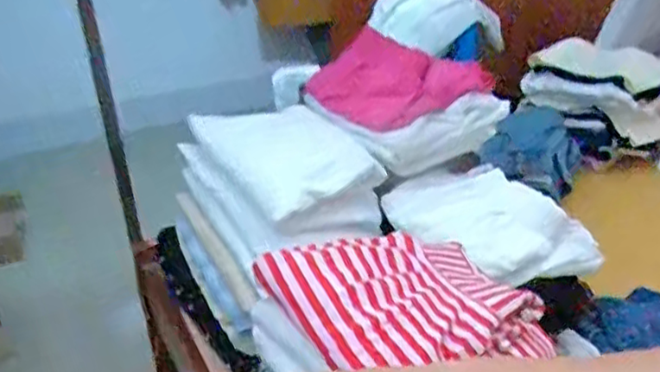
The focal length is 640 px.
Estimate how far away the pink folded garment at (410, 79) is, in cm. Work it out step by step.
Opposite edges: (304, 91), (494, 81)
Actual span ≈ 28.4 cm
Span in pixels = sqrt((494 - 304)^2 + (91 - 81)^2) = 190 px
Distance from the camera = focal length * actual span / span in pixels = 640 * 28.4 / 190 = 95.7 cm
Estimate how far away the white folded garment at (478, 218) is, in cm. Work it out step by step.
Opposite edges: (407, 180), (593, 271)
Actual span ≈ 26.4 cm
Span in pixels = sqrt((593 - 407)^2 + (271 - 180)^2) = 207 px
Distance from the camera = focal length * actual span / span in pixels = 640 * 26.4 / 207 = 81.6 cm
